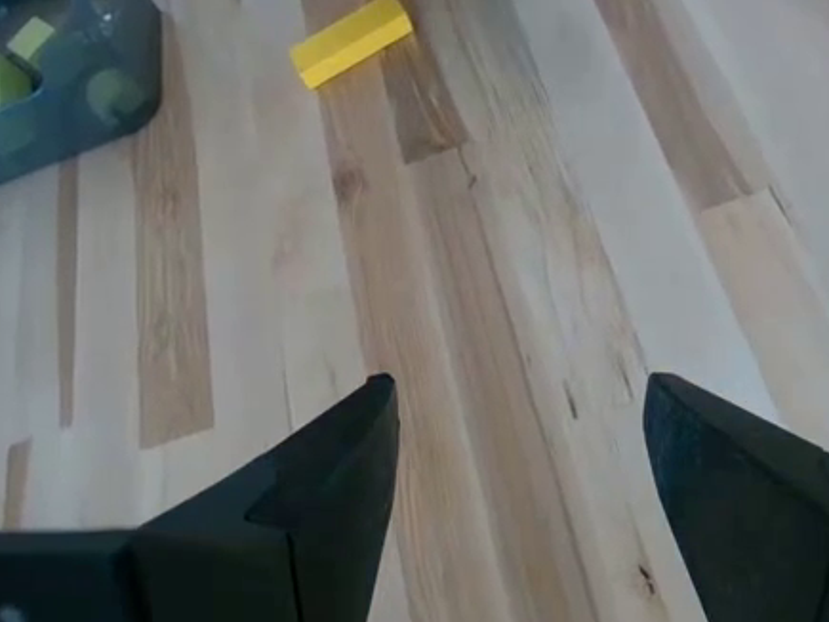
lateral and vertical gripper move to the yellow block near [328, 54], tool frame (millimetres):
left 93 / up 63
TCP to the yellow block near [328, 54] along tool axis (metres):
0.310
